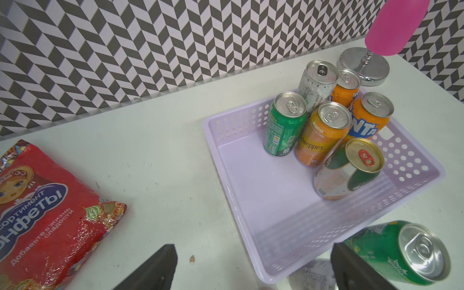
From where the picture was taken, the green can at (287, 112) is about 27 cm away.
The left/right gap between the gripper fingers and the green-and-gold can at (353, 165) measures 15 cm to the right.
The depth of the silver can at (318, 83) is 26 cm.
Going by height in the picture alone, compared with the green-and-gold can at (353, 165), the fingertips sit lower.
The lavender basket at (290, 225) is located 23 cm from the end effector's fingertips.
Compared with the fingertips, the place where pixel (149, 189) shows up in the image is higher.
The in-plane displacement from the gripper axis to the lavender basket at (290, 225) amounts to 8 cm to the right and 15 cm down.
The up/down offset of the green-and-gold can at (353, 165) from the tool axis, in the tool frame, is 3 cm down.
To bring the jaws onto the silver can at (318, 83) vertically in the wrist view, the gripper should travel 7 cm up.
